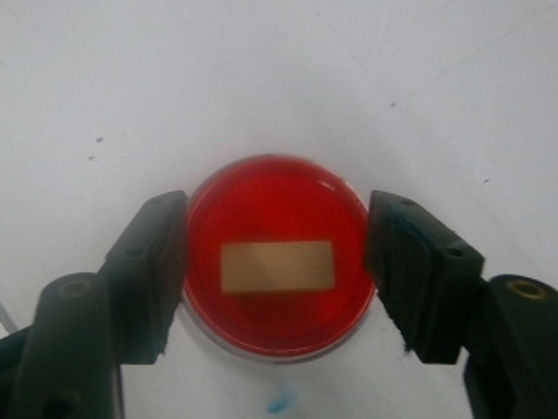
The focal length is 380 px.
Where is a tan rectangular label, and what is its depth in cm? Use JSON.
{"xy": [278, 266], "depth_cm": 11.9}
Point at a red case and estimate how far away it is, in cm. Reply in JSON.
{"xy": [274, 201], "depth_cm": 15.0}
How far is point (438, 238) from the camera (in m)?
0.080
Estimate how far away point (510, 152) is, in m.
0.170
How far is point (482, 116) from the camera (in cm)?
17.4
